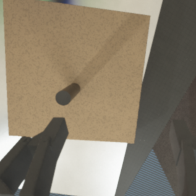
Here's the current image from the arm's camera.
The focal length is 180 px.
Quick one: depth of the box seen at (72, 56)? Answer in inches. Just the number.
13.5
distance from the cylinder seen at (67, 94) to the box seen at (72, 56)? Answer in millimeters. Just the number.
105
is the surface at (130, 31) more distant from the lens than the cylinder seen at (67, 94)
Yes
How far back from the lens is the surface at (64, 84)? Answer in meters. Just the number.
0.355
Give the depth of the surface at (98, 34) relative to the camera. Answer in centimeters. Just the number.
33.1
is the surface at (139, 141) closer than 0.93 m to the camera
Yes
